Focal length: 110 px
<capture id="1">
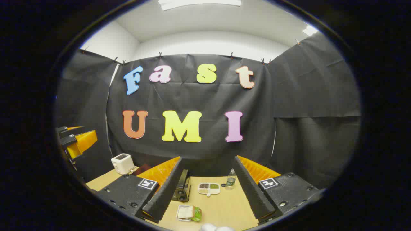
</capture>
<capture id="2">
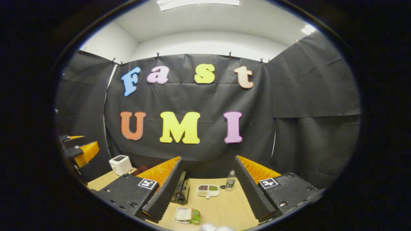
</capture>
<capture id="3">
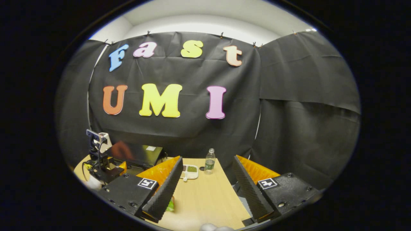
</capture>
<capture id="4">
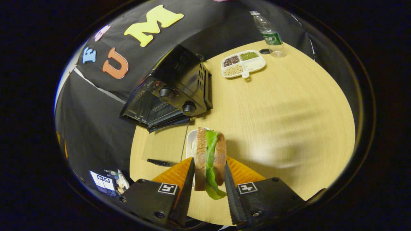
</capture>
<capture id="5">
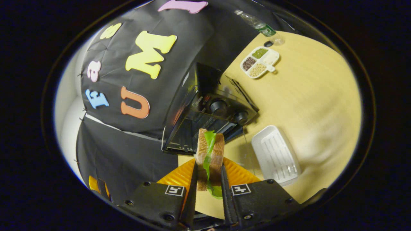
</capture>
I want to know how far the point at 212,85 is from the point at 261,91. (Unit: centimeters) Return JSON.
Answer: {"estimate_cm": 17.0}
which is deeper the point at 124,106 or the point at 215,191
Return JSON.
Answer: {"estimate": "point at 124,106"}
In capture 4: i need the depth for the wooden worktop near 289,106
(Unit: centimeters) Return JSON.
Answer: {"estimate_cm": 17.2}
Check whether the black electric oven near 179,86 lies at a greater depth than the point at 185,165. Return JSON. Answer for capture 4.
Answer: {"estimate": true}
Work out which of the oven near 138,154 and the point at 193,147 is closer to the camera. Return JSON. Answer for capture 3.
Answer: {"estimate": "oven near 138,154"}
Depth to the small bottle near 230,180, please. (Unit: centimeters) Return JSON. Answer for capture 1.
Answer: {"estimate_cm": 57.7}
